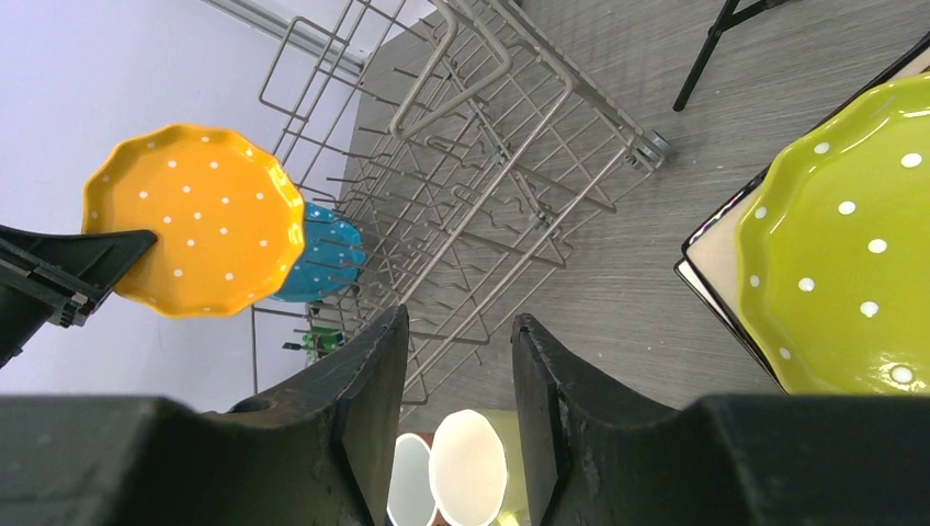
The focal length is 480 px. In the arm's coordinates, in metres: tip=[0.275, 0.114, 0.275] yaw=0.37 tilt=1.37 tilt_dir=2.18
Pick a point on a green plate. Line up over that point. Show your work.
Green plate: pixel (835, 224)
Where the gripper would land: (760, 388)
Gap right in the picture ≈ 0.070 m
Gap up in the picture ≈ 0.080 m
Picture right, in the arm's axes = (cos(yaw), sin(yaw)) = (cos(0.37), sin(0.37)) = (0.932, 0.362)
Picture up, in the arm's axes = (-sin(yaw), cos(yaw)) = (-0.362, 0.932)
Move = gap right * picture right + gap up * picture up = 0.070 * (0.932, 0.362) + 0.080 * (-0.362, 0.932) = (0.036, 0.100) m
Goal = tip + move = (0.275, 0.114) + (0.036, 0.100) = (0.311, 0.214) m
Distance to move = sqrt(0.036^2 + 0.100^2) = 0.106 m
Lined up before the move (within 0.02 m)? 0.106 >= 0.02, so no
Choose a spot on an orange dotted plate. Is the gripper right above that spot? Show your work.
Orange dotted plate: pixel (185, 183)
Where the gripper would land: (760, 388)
Gap right in the picture ≈ -0.383 m
Gap up in the picture ≈ 0.210 m
Picture right, in the arm's axes = (cos(yaw), sin(yaw)) = (cos(0.37), sin(0.37)) = (0.932, 0.362)
Picture up, in the arm's axes = (-sin(yaw), cos(yaw)) = (-0.362, 0.932)
Move = gap right * picture right + gap up * picture up = -0.383 * (0.932, 0.362) + 0.210 * (-0.362, 0.932) = (-0.433, 0.057) m
Goal = tip + move = (0.275, 0.114) + (-0.433, 0.057) = (-0.158, 0.171) m
Distance to move = sqrt((-0.433)^2 + 0.057^2) = 0.437 m
Lined up (within 0.02 m)? 0.437 >= 0.02, so no
